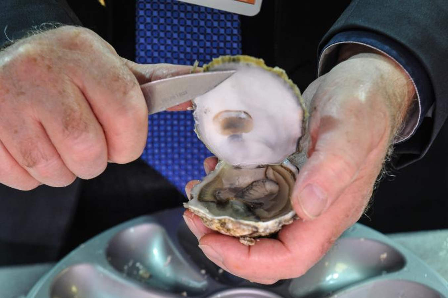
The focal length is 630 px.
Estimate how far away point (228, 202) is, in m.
0.441
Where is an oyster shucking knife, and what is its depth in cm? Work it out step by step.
Location: (180, 89)
Edges: (144, 99), (234, 72)
Apparent span = √((234 − 144)² + (99 − 72)²) = 94 px
True span ≈ 5.8 cm
Distance = focal length × true span ÷ apparent span = 630 × 5.8 ÷ 94 = 38.9 cm
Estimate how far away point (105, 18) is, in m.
0.576
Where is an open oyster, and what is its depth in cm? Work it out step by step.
Location: (248, 148)
Edges: (243, 242), (254, 58)
Apparent span = √((254 − 243)² + (242 − 58)²) = 184 px
True span ≈ 12.4 cm
Distance = focal length × true span ÷ apparent span = 630 × 12.4 ÷ 184 = 42.5 cm
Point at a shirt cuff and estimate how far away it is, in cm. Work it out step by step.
Location: (400, 59)
Edges: (337, 33), (431, 109)
Apparent span = √((431 − 337)² + (109 − 33)²) = 121 px
True span ≈ 8.7 cm
Distance = focal length × true span ÷ apparent span = 630 × 8.7 ÷ 121 = 45.3 cm
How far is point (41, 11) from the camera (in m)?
0.470
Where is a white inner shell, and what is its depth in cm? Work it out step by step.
Location: (262, 112)
Edges: (198, 97), (298, 138)
Apparent span = √((298 − 198)² + (138 − 97)²) = 108 px
True span ≈ 7.1 cm
Distance = focal length × true span ÷ apparent span = 630 × 7.1 ÷ 108 = 41.4 cm
